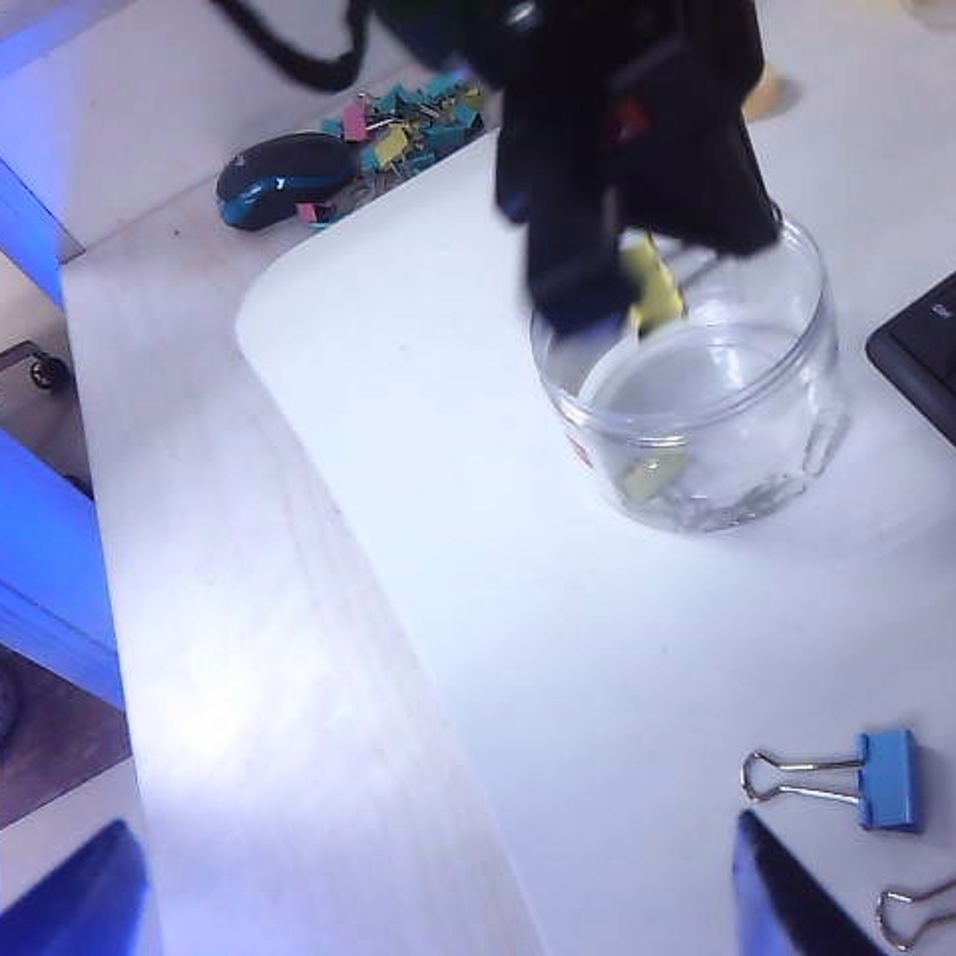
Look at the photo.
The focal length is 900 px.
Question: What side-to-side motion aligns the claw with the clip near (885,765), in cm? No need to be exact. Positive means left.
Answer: -11

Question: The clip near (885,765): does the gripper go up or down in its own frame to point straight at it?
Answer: down

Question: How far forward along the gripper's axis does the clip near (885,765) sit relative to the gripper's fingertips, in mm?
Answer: 113

